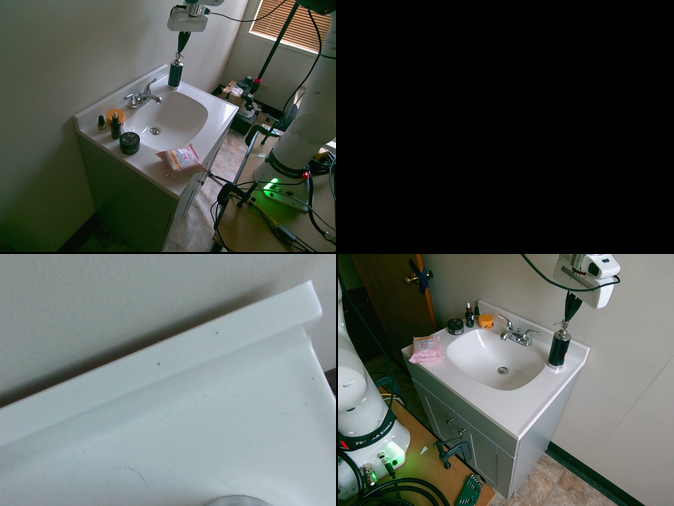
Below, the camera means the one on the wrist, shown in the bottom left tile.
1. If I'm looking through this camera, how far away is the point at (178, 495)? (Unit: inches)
12.9 inches
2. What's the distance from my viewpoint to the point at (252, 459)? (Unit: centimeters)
32.9 centimeters
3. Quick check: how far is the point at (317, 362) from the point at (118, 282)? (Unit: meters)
0.155 meters
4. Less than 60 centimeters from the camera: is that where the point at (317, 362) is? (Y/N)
Y
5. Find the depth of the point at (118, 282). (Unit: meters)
0.217 meters
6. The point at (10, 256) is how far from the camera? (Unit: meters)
0.171 meters
